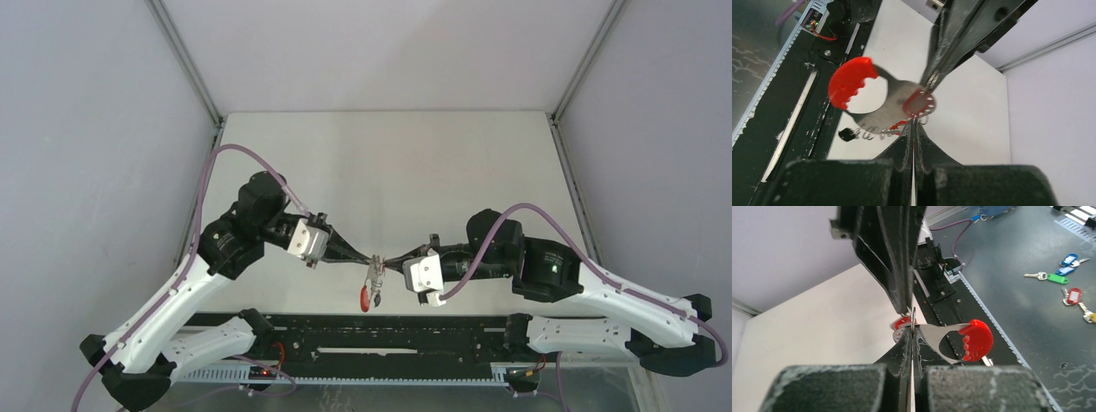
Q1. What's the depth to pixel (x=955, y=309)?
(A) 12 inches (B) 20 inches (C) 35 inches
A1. (B) 20 inches

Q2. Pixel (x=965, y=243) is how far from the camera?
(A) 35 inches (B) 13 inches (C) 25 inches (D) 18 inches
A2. (C) 25 inches

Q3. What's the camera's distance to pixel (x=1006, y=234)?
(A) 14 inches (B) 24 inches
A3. (B) 24 inches

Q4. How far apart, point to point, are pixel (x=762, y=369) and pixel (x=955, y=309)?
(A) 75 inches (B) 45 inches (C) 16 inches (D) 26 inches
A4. (D) 26 inches

